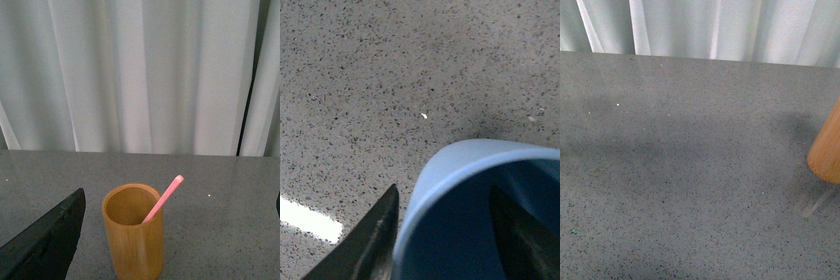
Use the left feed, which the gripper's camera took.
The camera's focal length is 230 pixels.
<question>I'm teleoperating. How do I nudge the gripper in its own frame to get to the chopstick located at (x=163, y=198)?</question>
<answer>left by 0.2 centimeters, down by 11.0 centimeters and forward by 11.3 centimeters</answer>
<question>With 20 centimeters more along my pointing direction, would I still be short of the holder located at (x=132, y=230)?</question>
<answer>no</answer>
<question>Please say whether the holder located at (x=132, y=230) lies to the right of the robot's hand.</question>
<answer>no</answer>
